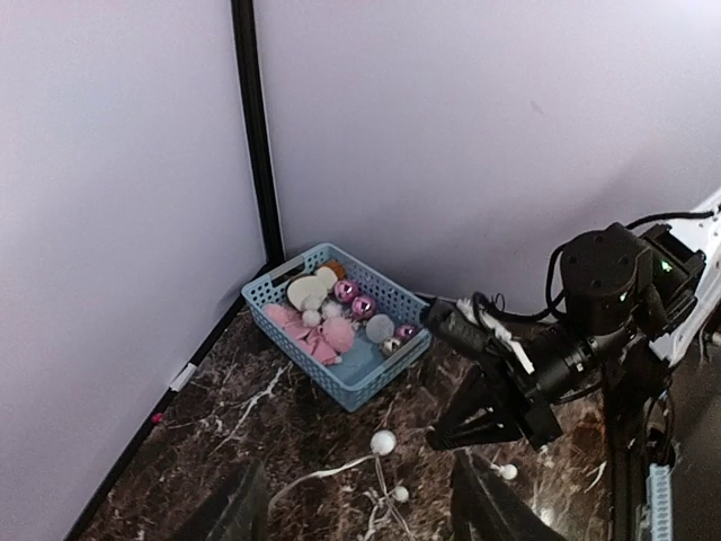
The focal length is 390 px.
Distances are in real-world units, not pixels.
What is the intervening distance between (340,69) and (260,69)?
16.0cm

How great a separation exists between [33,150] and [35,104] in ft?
0.169

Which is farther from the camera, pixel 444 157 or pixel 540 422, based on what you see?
pixel 444 157

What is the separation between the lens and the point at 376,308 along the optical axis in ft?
2.351

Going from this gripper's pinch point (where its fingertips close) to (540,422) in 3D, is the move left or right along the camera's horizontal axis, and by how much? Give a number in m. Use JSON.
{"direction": "right", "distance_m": 0.141}

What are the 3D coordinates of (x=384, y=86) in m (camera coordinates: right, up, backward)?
(0.056, 0.307, -0.589)

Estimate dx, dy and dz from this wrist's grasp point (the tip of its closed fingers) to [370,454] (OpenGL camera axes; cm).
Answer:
(2.5, -20.8, -42.0)

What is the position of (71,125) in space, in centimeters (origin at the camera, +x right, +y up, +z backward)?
(-32.9, 17.2, -35.0)

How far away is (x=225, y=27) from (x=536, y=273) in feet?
2.407

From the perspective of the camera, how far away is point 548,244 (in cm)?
65.3

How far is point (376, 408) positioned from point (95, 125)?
56.5 cm

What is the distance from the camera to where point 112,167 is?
16.84 inches

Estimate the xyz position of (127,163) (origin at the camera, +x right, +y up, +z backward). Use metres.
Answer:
(-0.305, 0.147, -0.454)

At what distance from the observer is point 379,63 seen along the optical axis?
568 millimetres

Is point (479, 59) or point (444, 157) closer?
point (479, 59)

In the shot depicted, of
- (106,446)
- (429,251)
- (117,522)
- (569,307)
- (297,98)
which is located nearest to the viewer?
(569,307)

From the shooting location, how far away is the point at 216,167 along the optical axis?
645 millimetres

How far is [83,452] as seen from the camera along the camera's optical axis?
1.419 ft

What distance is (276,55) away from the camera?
0.614 metres

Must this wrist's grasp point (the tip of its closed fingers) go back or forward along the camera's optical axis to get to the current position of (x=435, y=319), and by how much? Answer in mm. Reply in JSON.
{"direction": "forward", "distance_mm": 192}

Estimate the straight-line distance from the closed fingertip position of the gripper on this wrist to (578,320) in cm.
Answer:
22.7

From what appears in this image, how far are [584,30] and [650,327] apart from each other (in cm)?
43.9

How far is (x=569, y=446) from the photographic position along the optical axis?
19.27 inches

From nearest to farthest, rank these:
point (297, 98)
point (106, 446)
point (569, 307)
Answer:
point (569, 307) → point (106, 446) → point (297, 98)

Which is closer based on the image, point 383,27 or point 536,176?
point 383,27

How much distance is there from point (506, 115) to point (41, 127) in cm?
64.2

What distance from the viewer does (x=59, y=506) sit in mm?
377
